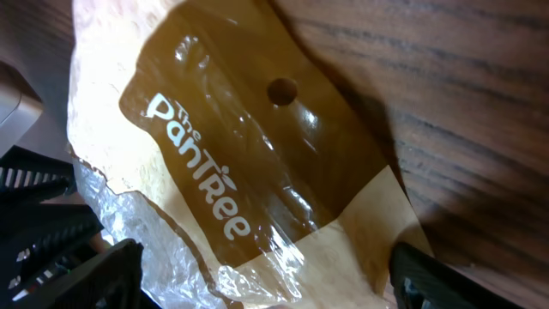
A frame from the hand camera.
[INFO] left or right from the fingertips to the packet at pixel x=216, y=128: Left.
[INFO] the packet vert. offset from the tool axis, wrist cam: Up 4 cm.
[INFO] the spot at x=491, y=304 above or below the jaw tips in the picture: Below.
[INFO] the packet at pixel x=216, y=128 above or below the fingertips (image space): Above.
